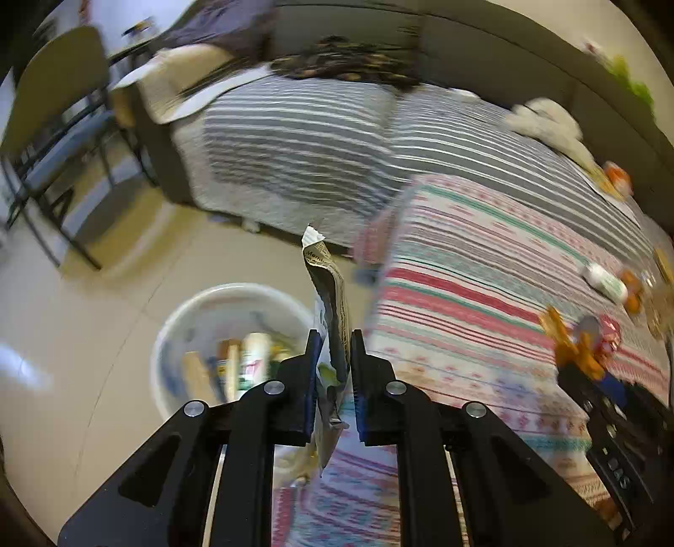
What is the depth separation between the crumpled paper wrapper near 331,294 and the bed near 463,294, the farther of the two?
Answer:
16 centimetres
What is the depth value of the white trash bucket near 168,336?
Answer:
23 centimetres
How much distance separates the camera from the surface at 439,358?
Answer:
22 centimetres
What's the depth to the surface at 503,260?
Answer:
29 centimetres
At what distance from the camera does the surface at 206,297 appear?
Answer:
26 centimetres
